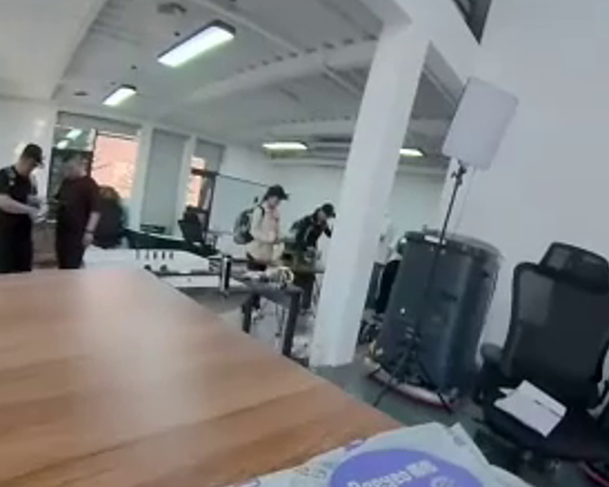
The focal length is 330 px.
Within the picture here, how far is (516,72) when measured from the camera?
2411mm

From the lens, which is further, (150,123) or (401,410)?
(150,123)

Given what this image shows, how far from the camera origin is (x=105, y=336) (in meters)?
0.42

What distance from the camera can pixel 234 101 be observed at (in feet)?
16.56

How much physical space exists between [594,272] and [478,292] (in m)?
0.75

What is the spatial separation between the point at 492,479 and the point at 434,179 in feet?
15.92

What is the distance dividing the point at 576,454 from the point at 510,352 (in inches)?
23.94

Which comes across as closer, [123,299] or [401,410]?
[123,299]

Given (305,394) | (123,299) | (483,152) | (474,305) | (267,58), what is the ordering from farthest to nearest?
(267,58) > (474,305) > (483,152) > (123,299) > (305,394)

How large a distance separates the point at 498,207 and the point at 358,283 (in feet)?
4.05

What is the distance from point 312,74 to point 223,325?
3568mm

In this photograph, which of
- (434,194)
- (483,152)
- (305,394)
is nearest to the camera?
(305,394)

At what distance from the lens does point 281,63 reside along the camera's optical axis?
3823 mm

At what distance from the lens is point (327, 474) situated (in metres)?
0.17

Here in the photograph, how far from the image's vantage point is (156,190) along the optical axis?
19.984ft

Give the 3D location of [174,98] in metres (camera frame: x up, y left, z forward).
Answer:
(2.243, 1.988, 5.339)

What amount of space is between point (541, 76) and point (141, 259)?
4.16m

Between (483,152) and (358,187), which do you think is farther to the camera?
(358,187)

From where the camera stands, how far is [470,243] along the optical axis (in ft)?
6.14

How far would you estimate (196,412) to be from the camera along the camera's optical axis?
10.84 inches

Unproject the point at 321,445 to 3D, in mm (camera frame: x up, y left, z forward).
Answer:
(-165, -8, 245)

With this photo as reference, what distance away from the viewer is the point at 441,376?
71.14 inches

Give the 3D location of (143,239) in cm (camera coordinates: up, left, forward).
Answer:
(17.7, 277.4, 596.2)
